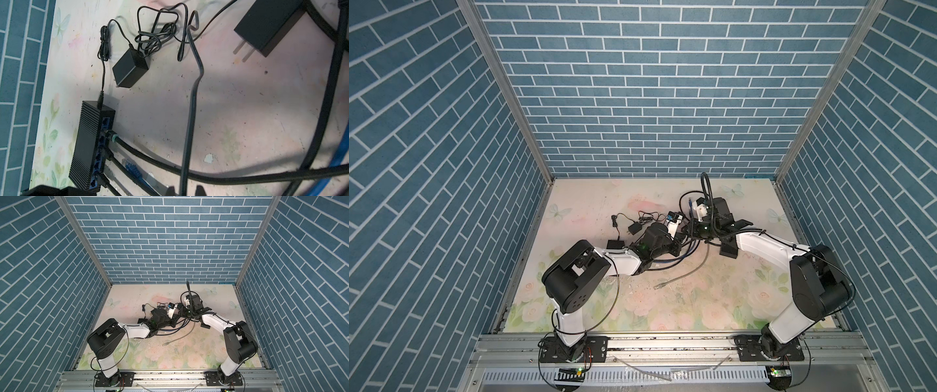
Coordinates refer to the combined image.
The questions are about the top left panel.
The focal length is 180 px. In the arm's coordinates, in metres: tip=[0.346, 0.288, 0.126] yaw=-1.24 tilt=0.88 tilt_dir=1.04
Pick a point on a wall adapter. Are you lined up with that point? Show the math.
Wall adapter: at (269, 20)
Where the gripper would land, going straight down: (249, 160)
Offset right in the picture: about 0.034 m
Offset up in the picture: about 0.116 m
Picture right, in the arm's axes = (cos(yaw), sin(yaw)) = (cos(-1.24), sin(-1.24)) = (0.325, -0.946)
Picture up, in the arm's axes = (-sin(yaw), cos(yaw)) = (0.946, 0.325)
Move = offset right * picture right + offset up * picture up = 0.034 * (0.325, -0.946) + 0.116 * (0.946, 0.325) = (0.121, 0.006) m
New position = tip + move = (0.346, 0.288) + (0.121, 0.006) = (0.467, 0.294) m
Length of the move = sqrt(0.121^2 + 0.006^2) = 0.121 m
Lined up (within 0.02 m)? 0.121 >= 0.02, so no
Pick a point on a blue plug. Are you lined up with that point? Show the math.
Blue plug: at (132, 170)
Where the gripper would land, going straight down: (249, 160)
Offset right in the picture: about -0.168 m
Offset up in the picture: about -0.029 m
Picture right, in the arm's axes = (cos(yaw), sin(yaw)) = (cos(-1.24), sin(-1.24)) = (0.325, -0.946)
Picture up, in the arm's axes = (-sin(yaw), cos(yaw)) = (0.946, 0.325)
Move = offset right * picture right + offset up * picture up = -0.168 * (0.325, -0.946) + (-0.029) * (0.946, 0.325) = (-0.082, 0.150) m
New position = tip + move = (0.346, 0.288) + (-0.082, 0.150) = (0.264, 0.438) m
Length of the move = sqrt((-0.082)^2 + 0.150^2) = 0.171 m
Lined up (within 0.02 m)? 0.171 >= 0.02, so no
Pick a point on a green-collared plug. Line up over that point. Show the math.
Green-collared plug: at (112, 138)
Where the gripper would land, going straight down: (249, 160)
Offset right in the picture: about -0.205 m
Offset up in the picture: about 0.012 m
Picture right, in the arm's axes = (cos(yaw), sin(yaw)) = (cos(-1.24), sin(-1.24)) = (0.325, -0.946)
Picture up, in the arm's axes = (-sin(yaw), cos(yaw)) = (0.946, 0.325)
Move = offset right * picture right + offset up * picture up = -0.205 * (0.325, -0.946) + 0.012 * (0.946, 0.325) = (-0.055, 0.198) m
New position = tip + move = (0.346, 0.288) + (-0.055, 0.198) = (0.291, 0.486) m
Length of the move = sqrt((-0.055)^2 + 0.198^2) = 0.205 m
Lined up before moving (within 0.02 m)? 0.205 >= 0.02, so no
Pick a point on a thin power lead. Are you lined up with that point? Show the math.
Thin power lead: at (103, 78)
Where the gripper would land, going straight down: (249, 160)
Offset right in the picture: about -0.241 m
Offset up in the picture: about 0.107 m
Picture right, in the arm's axes = (cos(yaw), sin(yaw)) = (cos(-1.24), sin(-1.24)) = (0.325, -0.946)
Picture up, in the arm's axes = (-sin(yaw), cos(yaw)) = (0.946, 0.325)
Move = offset right * picture right + offset up * picture up = -0.241 * (0.325, -0.946) + 0.107 * (0.946, 0.325) = (0.023, 0.263) m
New position = tip + move = (0.346, 0.288) + (0.023, 0.263) = (0.369, 0.551) m
Length of the move = sqrt(0.023^2 + 0.263^2) = 0.264 m
Lined up (within 0.02 m)? 0.264 >= 0.02, so no
